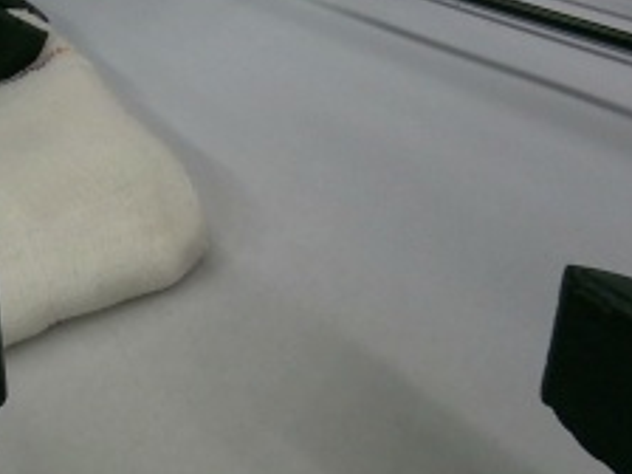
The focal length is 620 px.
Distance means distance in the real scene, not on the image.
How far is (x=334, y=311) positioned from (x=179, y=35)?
133mm

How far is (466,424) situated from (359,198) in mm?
68

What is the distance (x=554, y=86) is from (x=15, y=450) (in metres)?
0.185

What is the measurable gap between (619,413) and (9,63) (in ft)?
0.696

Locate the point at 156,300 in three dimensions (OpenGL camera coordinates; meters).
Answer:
(-0.044, -0.018, -0.166)

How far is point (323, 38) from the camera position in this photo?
0.729ft

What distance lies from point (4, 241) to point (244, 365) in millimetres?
81

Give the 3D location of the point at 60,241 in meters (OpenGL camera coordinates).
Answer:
(-0.073, -0.001, -0.168)

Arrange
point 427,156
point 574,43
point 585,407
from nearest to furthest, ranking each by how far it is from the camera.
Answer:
1. point 585,407
2. point 427,156
3. point 574,43

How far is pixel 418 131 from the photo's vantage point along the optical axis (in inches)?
7.60

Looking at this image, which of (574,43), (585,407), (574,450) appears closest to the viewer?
(585,407)

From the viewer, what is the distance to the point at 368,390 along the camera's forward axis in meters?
0.148

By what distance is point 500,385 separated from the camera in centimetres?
14.7

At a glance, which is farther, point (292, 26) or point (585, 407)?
point (292, 26)

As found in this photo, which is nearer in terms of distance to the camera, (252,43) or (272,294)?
(272,294)

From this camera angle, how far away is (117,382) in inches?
6.00

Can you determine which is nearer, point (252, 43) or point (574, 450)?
point (574, 450)

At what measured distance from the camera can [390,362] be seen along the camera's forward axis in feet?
0.498

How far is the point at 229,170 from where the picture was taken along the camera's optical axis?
0.191 m

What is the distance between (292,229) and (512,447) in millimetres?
77

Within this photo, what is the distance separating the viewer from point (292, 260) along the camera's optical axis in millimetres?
170

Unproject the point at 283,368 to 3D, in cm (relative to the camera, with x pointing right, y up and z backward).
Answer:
(-0.8, -3.3, -15.2)

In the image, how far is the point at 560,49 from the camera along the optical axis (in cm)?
20.8
